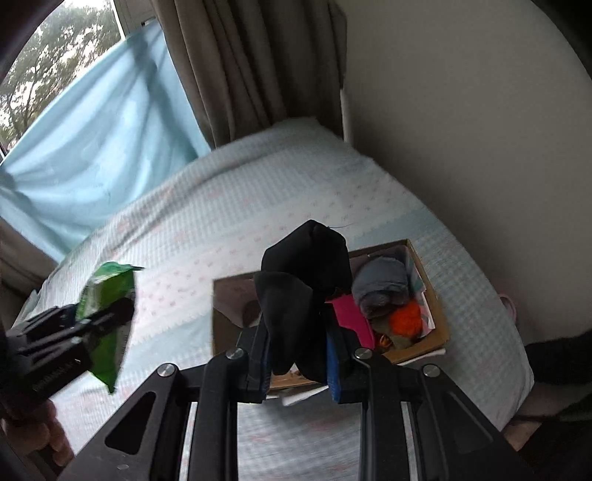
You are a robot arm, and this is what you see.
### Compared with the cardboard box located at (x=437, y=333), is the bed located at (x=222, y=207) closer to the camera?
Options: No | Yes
No

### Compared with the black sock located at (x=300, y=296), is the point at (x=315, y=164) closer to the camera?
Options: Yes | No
No

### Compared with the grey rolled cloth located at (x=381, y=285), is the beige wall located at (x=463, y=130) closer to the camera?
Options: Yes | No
No

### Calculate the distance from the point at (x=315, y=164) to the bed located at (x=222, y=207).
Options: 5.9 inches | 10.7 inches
10.7 inches

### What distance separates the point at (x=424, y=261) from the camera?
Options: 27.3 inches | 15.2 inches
15.2 inches

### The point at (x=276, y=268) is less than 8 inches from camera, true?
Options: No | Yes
Yes

